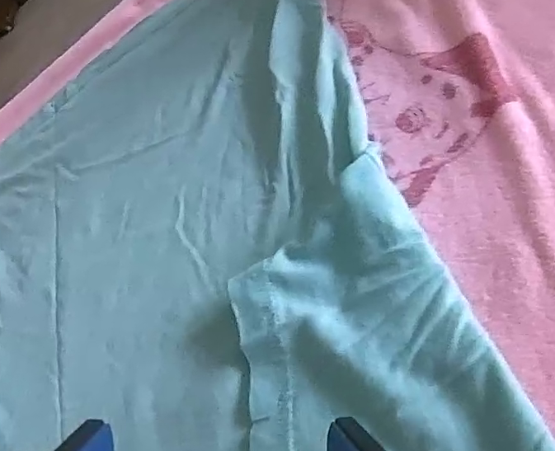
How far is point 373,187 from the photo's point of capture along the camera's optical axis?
246 mm

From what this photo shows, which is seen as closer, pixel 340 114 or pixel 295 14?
pixel 340 114

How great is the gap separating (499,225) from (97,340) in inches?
8.52

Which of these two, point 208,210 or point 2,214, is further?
point 2,214

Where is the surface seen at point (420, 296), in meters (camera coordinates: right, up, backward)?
(0.054, -0.026, -0.224)

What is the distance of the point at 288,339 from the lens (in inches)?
9.78

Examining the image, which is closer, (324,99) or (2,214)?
(324,99)

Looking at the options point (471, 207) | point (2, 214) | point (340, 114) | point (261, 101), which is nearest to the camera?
point (471, 207)

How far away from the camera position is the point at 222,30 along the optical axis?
40.9cm

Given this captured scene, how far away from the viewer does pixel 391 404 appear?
21.1 cm

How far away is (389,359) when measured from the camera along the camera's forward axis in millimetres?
220

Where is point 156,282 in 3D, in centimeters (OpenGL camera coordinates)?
(-6.4, -3.0, -31.9)

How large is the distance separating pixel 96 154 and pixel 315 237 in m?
0.227

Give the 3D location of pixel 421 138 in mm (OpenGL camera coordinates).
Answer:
(66, 40, -272)

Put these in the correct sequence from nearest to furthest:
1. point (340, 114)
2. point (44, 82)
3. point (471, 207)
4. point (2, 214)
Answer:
point (471, 207) < point (340, 114) < point (2, 214) < point (44, 82)

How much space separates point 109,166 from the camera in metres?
0.405

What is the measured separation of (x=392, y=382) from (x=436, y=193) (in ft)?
0.276

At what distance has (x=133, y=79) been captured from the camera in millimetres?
449

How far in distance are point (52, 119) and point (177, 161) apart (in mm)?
199

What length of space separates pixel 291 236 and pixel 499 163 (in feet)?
0.326

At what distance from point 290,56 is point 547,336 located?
215 mm

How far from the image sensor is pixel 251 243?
0.294 m

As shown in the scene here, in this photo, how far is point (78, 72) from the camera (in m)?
0.520
